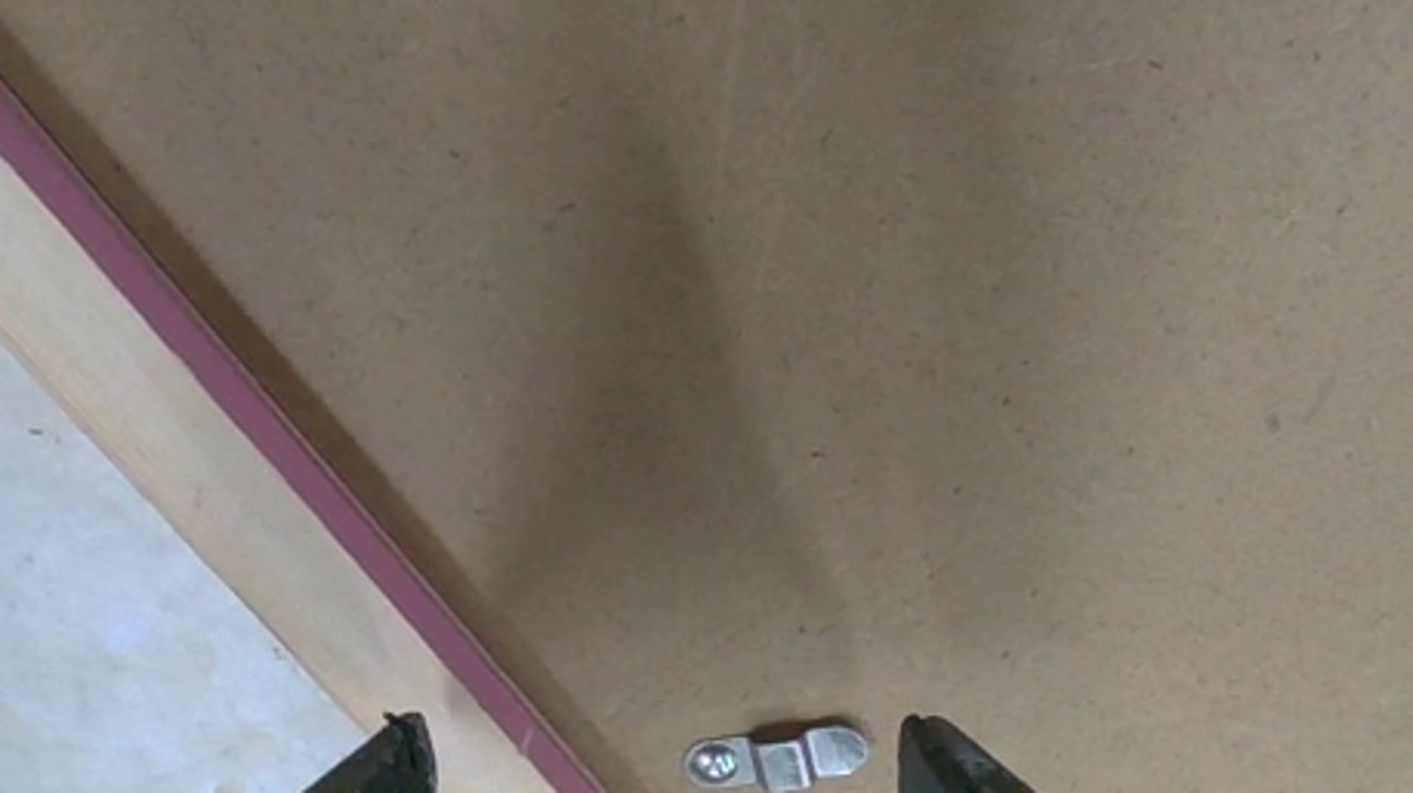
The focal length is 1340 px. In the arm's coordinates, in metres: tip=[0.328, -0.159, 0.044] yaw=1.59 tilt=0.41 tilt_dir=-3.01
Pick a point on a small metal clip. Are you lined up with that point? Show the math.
Small metal clip: at (775, 757)
Spot straight below the gripper: (677, 665)
Error right in the picture ≈ 0.014 m
Error up in the picture ≈ -0.013 m
Picture right, in the arm's axes = (cos(yaw), sin(yaw)) = (cos(1.59), sin(1.59)) = (-0.019, 1.000)
Picture up, in the arm's axes = (-sin(yaw), cos(yaw)) = (-1.000, -0.019)
Move = error right × picture right + error up × picture up = 0.014 × (-0.019, 1.000) + (-0.013) × (-1.000, -0.019) = (0.013, 0.014) m
Goal = tip + move = (0.328, -0.159) + (0.013, 0.014) = (0.341, -0.145) m
Length of the move = √(0.013² + 0.014²) = 0.019 m
Lined up (within 0.02 m)? 0.019 < 0.02, so yes
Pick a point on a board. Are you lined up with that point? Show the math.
Board: at (1254, 303)
Spot straight below the gripper: (677, 665)
Error right in the picture ≈ 0.061 m
Error up in the picture ≈ 0.048 m
Picture right, in the arm's axes = (cos(yaw), sin(yaw)) = (cos(1.59), sin(1.59)) = (-0.019, 1.000)
Picture up, in the arm's axes = (-sin(yaw), cos(yaw)) = (-1.000, -0.019)
Move = error right × picture right + error up × picture up = 0.061 × (-0.019, 1.000) + 0.048 × (-1.000, -0.019) = (-0.049, 0.060) m
Goal = tip + move = (0.328, -0.159) + (-0.049, 0.060) = (0.279, -0.099) m
Length of the move = √((-0.049)² + 0.060²) = 0.077 m
Lined up (within 0.02 m)? 0.077 ≥ 0.02, so no
